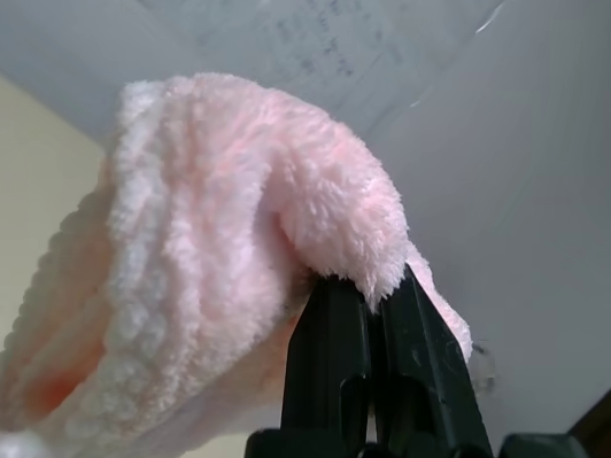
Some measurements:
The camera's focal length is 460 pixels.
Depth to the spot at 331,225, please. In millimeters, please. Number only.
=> 98
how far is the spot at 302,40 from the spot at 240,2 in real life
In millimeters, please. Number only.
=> 175
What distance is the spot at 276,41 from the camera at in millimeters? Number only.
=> 1132
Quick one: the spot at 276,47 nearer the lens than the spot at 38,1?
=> No.
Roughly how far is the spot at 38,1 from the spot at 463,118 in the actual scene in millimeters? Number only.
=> 1059
